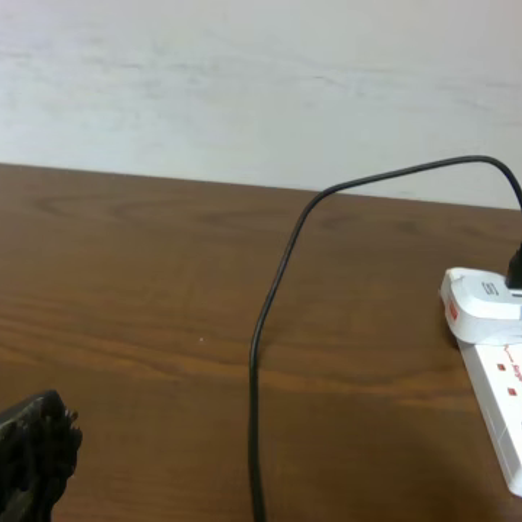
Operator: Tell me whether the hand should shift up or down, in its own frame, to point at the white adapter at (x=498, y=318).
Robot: down
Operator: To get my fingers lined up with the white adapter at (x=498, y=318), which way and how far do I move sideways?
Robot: right: 14.1 centimeters
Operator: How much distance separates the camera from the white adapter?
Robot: 33.0 centimeters
